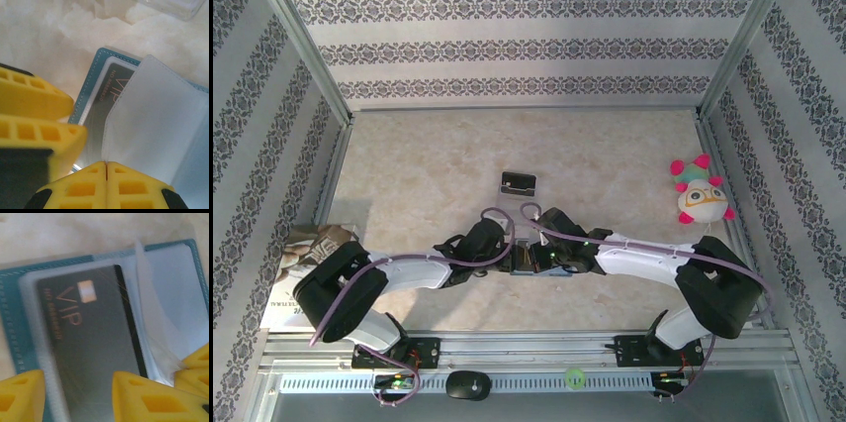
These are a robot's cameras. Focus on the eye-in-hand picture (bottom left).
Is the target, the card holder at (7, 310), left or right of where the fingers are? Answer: left
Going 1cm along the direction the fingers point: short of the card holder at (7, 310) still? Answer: yes
